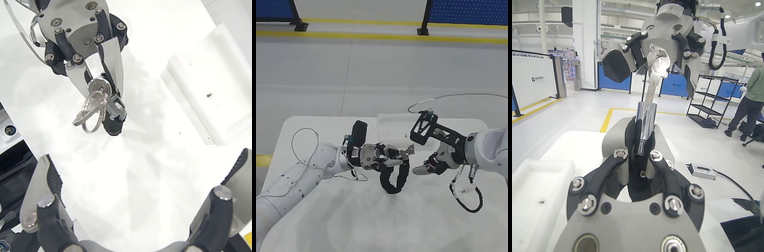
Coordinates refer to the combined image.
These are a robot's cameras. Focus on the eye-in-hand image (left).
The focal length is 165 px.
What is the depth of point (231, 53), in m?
0.384
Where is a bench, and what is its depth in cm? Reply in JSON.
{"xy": [166, 23], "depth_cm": 41.4}
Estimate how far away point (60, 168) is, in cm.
45.7
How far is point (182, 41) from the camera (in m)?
0.420
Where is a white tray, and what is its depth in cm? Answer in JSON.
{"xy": [228, 85], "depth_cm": 41.8}
